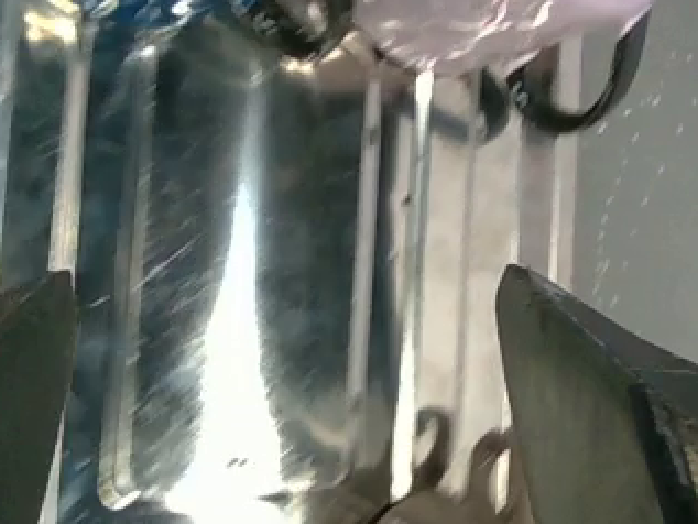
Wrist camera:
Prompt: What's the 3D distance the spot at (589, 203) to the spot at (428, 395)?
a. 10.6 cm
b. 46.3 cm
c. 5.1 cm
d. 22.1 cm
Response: a

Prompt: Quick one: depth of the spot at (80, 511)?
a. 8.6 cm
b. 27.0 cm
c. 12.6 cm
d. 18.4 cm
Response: b

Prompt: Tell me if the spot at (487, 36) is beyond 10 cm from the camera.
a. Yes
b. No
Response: a

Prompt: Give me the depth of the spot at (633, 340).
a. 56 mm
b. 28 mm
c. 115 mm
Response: c

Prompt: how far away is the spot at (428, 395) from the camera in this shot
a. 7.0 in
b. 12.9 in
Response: b

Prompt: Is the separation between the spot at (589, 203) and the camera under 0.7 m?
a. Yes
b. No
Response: a

